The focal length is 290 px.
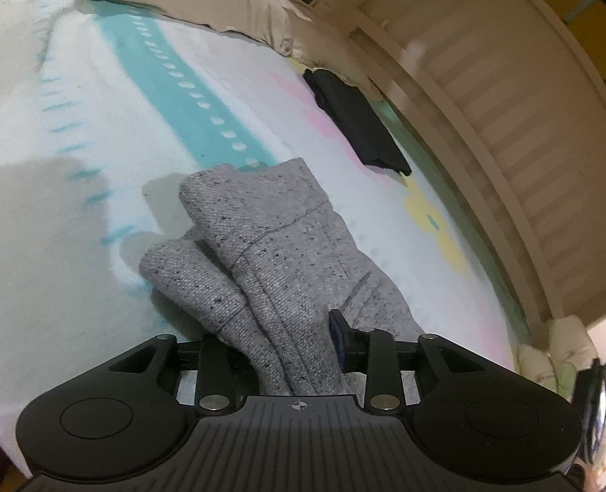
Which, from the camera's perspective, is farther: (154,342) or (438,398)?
(154,342)

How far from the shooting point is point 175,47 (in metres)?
0.275

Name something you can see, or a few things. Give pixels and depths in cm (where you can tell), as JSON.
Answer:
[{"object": "slatted wooden headboard", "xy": [508, 120], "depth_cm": 94.6}, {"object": "grey speckled pants", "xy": [271, 240]}, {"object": "folded black garment", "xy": [356, 120], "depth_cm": 52.0}, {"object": "white blanket", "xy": [89, 120], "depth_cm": 14.5}]

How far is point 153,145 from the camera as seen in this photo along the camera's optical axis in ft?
0.582

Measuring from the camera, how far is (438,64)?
996mm

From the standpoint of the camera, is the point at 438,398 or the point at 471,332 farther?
the point at 471,332

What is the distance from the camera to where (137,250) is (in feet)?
0.440

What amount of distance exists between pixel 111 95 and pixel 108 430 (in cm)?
23.5

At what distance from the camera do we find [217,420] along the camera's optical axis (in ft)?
0.176

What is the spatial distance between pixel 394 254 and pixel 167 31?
449 mm

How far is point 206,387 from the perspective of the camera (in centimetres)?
6.6

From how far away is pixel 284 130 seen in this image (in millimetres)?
342

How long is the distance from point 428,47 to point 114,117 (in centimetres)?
134.7

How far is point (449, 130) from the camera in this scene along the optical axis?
3.523 feet

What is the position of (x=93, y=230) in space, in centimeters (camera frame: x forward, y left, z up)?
(12.0, 10.8, 0.9)

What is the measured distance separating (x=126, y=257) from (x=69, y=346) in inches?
2.20

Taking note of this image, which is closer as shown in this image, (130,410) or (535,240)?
(130,410)

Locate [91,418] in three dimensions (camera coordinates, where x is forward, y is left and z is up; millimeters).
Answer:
(43, 48, -39)
